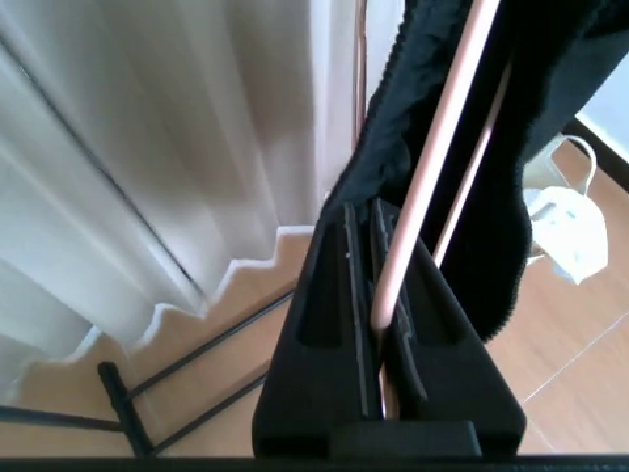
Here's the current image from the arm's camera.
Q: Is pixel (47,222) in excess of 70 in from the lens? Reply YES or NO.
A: NO.
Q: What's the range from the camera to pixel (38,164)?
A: It's 28.2 in away.
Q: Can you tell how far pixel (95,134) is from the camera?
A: The depth is 27.6 in.
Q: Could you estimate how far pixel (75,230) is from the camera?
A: Depth: 35.3 in.
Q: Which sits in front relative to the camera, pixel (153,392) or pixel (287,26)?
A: Pixel (287,26) is closer to the camera.
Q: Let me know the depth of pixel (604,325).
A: Estimated at 49.8 in.
